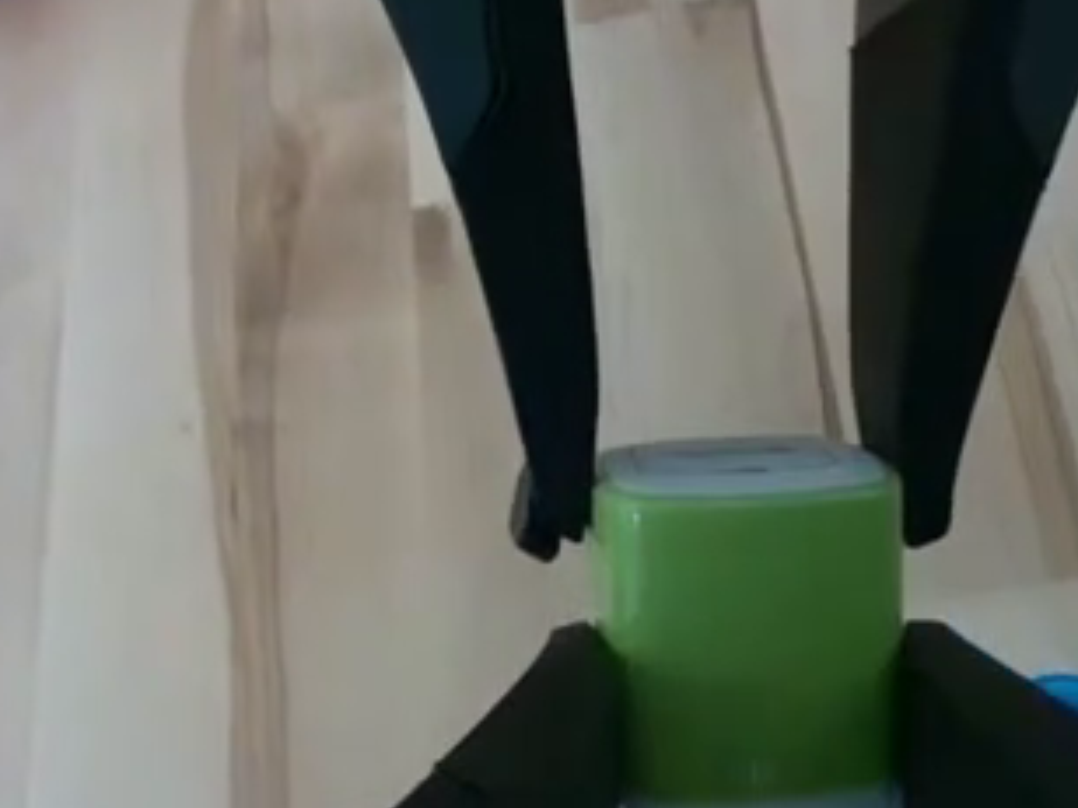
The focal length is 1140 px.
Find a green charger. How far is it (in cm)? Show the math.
Location: (743, 526)
Endpoints: (614, 648), (894, 648)
Size in the image = 894 - 614 = 280 px
Real size: about 2.4 cm
Distance from the camera = focal length * real size / size in the image = 1140 * 2.4 / 280 = 9.8 cm
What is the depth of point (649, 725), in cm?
9.9
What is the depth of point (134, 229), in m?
0.276
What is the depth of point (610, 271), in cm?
25.2
